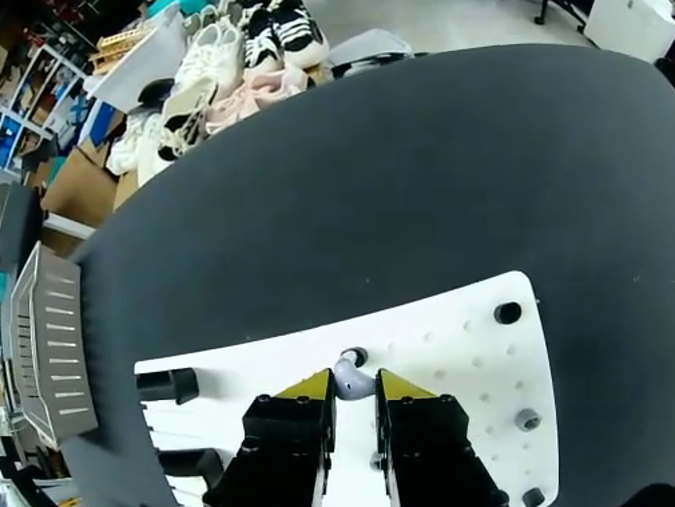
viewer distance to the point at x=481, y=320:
125 mm
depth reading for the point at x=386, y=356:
135 mm
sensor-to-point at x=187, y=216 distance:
208 mm
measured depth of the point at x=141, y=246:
222 mm
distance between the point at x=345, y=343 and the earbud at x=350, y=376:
39 mm
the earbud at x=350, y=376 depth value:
103 mm
